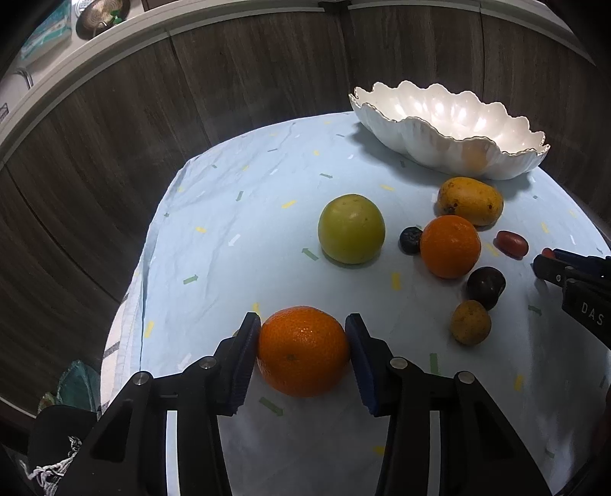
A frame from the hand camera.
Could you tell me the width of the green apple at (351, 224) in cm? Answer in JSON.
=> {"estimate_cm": 4.5}
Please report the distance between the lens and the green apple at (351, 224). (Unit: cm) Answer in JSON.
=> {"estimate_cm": 14.4}
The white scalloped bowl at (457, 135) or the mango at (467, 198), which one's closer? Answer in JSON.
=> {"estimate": "mango"}
